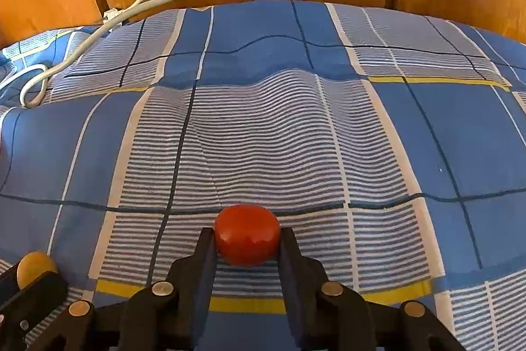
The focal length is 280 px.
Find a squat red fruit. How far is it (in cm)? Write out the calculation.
Pixel: (247, 240)
Edge pixels: (214, 235), (279, 235)
Size in the image = 279 - 214 = 65 px
True size ≈ 2.7 cm
Depth = focal length × true size / size in the image = 280 × 2.7 / 65 = 11.6 cm
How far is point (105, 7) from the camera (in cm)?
31.0
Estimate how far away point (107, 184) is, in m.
0.158
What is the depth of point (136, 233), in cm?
13.7
